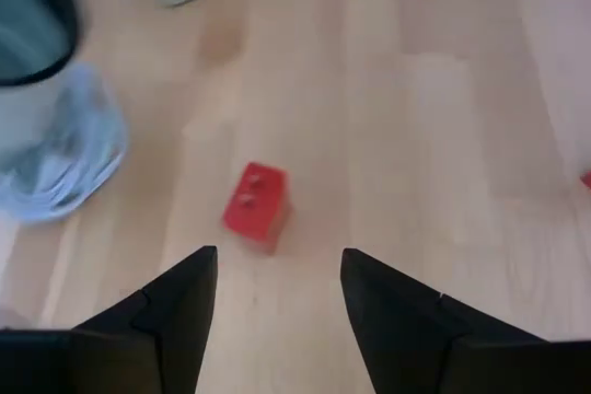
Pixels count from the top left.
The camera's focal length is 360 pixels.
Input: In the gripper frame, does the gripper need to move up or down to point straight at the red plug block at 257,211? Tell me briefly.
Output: Go down.
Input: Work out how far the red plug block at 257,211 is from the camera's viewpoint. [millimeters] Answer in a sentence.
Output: Measured from the camera, the red plug block at 257,211 is 212mm away.
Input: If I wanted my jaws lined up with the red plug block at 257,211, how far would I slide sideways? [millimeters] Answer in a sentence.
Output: The TCP must translate sideways to align with the red plug block at 257,211, by 3mm to the left.
